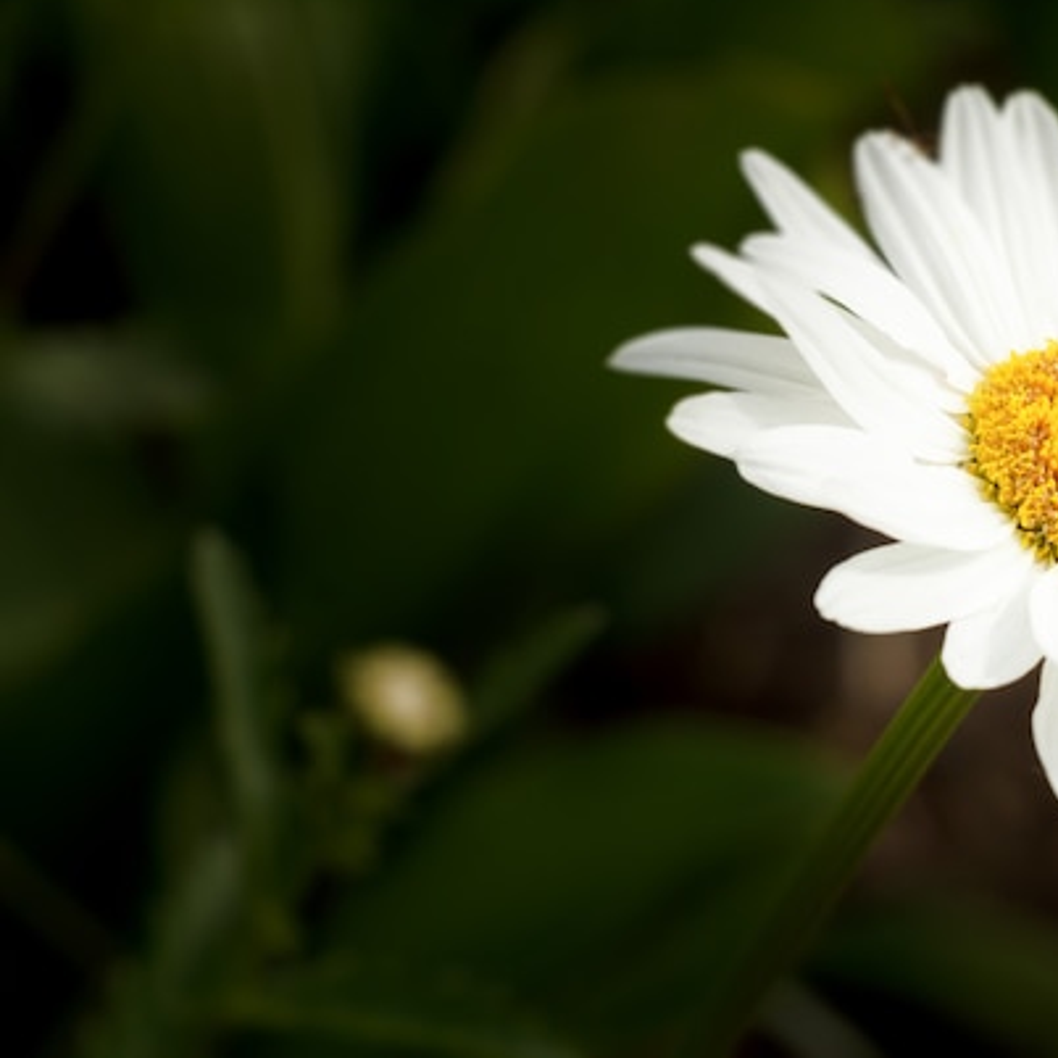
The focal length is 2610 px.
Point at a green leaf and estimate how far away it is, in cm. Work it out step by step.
Position in the image: (240, 701)
Edge pixels: (214, 532), (272, 888)
Size in the image = sqrt((272 - 214)^2 + (888 - 532)^2) = 361 px
True size ≈ 3.1 cm
Depth = focal length * true size / size in the image = 2610 * 3.1 / 361 = 22.4 cm
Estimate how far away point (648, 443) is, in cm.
31.0
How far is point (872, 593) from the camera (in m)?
0.181
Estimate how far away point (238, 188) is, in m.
0.327
